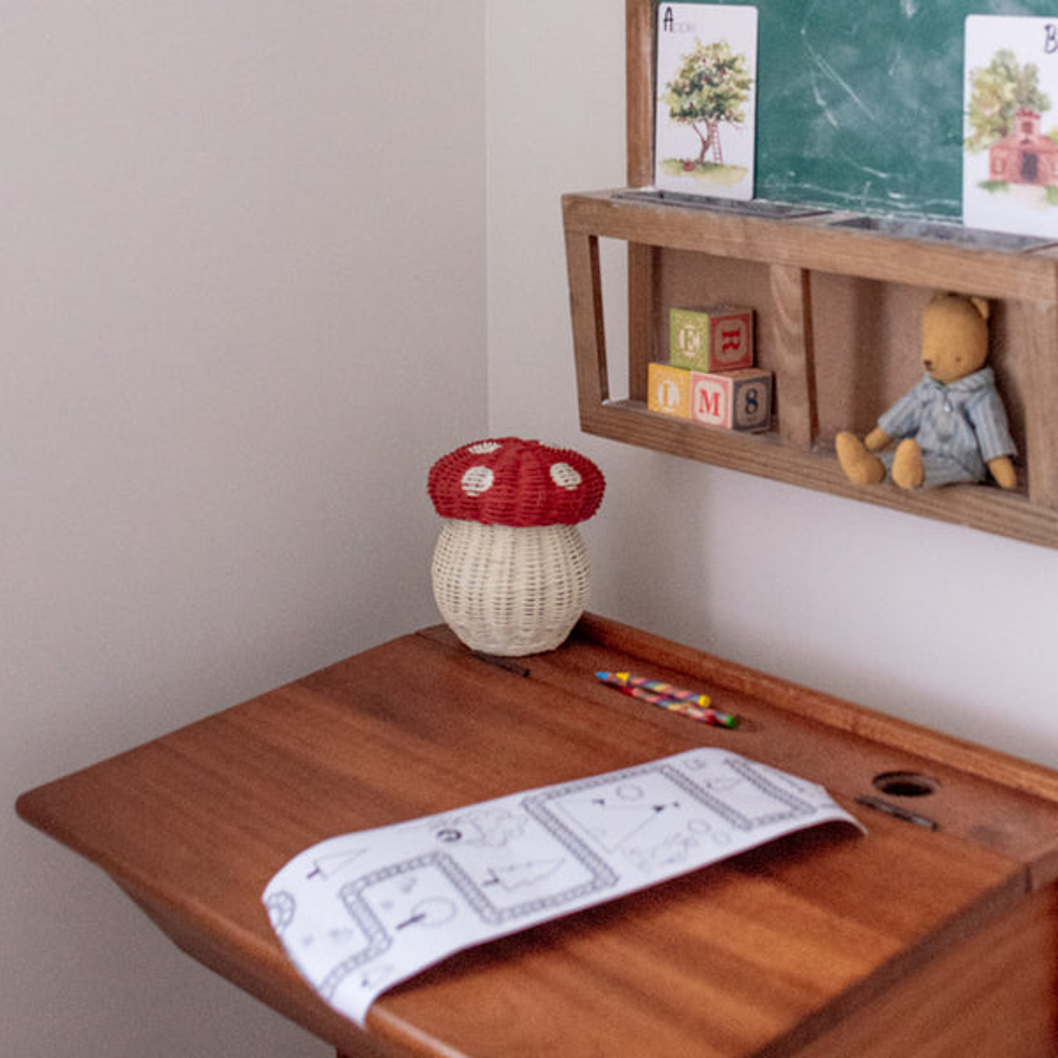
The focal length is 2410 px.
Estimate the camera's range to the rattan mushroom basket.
6.1 ft
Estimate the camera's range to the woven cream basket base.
6.1 ft
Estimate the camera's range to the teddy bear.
5.5 ft
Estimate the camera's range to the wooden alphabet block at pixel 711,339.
5.9 ft
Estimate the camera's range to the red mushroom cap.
6.0 ft
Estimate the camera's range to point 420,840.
5.2 ft
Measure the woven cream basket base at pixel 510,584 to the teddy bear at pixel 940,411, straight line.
1.2 ft
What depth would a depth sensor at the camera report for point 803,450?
5.8 ft
